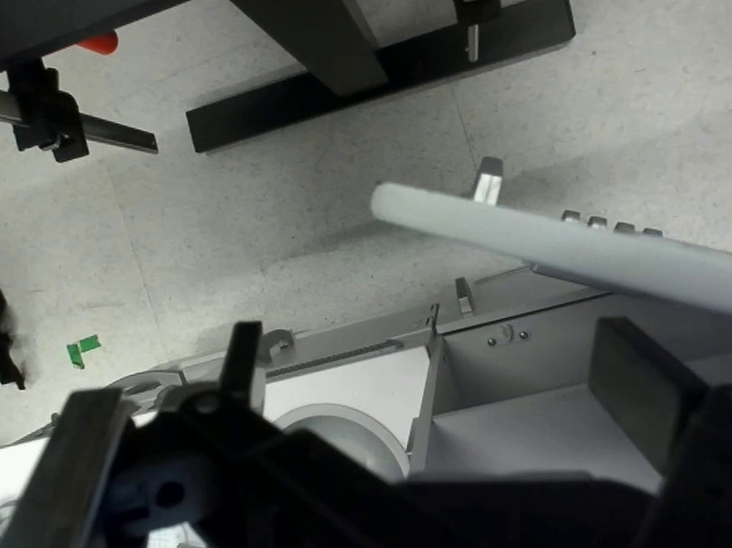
Measure how far the spot at pixel (x=528, y=325) and the black foot bar at (x=422, y=68) are from each other. Use a full sentence. -> The estimated distance from the black foot bar at (x=422, y=68) to the spot at pixel (x=528, y=325) is 56.9 centimetres.
From the spot at pixel (x=362, y=73), how far is the spot at pixel (x=647, y=536)? Use a full sentence. -> The direct distance between the spot at pixel (x=362, y=73) and the spot at pixel (x=647, y=536) works out to 79.0 centimetres.
Distance of the spot at pixel (x=307, y=299) from the lens? Use a full sentence. -> The distance from the camera to the spot at pixel (x=307, y=299) is 105.0 centimetres.
distance from the spot at pixel (x=173, y=378) to the spot at pixel (x=724, y=441)? Use a full sentence. -> A straight line from the spot at pixel (x=173, y=378) to the spot at pixel (x=724, y=441) would be 70.2 centimetres long.
Let me know the depth of the black foot bar at (x=422, y=68). Use a full sentence. -> The estimated depth of the black foot bar at (x=422, y=68) from the camera is 95.5 centimetres.
